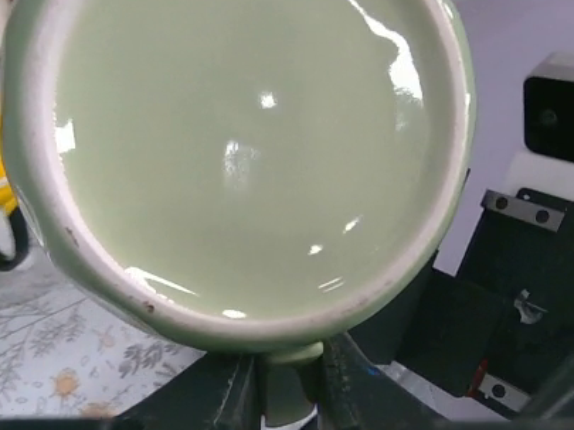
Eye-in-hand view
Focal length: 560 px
Question: Now find how far point (484, 21) is from point (379, 140).
a. 43.2 centimeters
b. 29.1 centimeters
c. 64.2 centimeters
Answer: c.

Question: between point (484, 21) and point (277, 95) which is further from camera
a. point (277, 95)
b. point (484, 21)
Answer: b.

Question: Say the depth of point (165, 242).
a. 14.7 centimeters
b. 8.8 centimeters
c. 24.5 centimeters
Answer: b.

Question: point (175, 122) or point (289, 381) nearer to camera
a. point (289, 381)
b. point (175, 122)
Answer: b.

Question: Estimate the distance from the camera to point (262, 314).
a. 23.9 centimeters
b. 38.1 centimeters
c. 15.0 centimeters
d. 9.4 centimeters
Answer: d.

Question: what is distance of point (379, 140) to the camera
a. 18.5 centimeters
b. 9.3 centimeters
c. 2.3 centimeters
d. 4.6 centimeters
Answer: b.

Question: Could you work out the distance between point (175, 122) and point (165, 242)?
Answer: 1.9 centimeters

